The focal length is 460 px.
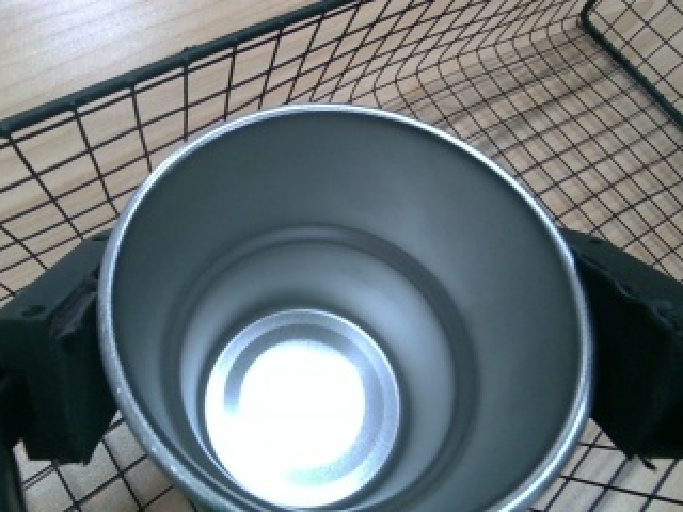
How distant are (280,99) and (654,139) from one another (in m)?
0.190

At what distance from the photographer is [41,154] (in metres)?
0.167

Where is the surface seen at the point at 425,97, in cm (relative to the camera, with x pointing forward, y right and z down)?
(21.8, 3.9, -7.4)

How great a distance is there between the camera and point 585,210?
21.5 cm

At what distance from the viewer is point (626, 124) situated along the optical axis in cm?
24.3

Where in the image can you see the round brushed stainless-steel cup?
(344,318)

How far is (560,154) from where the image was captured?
0.225 metres

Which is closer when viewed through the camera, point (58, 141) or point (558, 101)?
point (58, 141)

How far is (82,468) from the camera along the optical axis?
0.134m

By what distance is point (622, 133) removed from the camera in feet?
0.788

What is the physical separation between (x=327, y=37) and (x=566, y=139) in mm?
125

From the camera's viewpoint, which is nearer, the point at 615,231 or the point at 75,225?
the point at 75,225

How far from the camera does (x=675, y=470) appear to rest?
0.586 ft

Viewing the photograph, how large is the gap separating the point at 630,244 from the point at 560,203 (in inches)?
1.44

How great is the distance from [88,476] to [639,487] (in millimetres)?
188

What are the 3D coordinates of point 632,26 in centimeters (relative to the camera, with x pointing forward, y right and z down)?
(27.2, 16.5, -13.0)

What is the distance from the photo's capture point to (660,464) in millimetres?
179

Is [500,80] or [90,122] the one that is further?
[500,80]
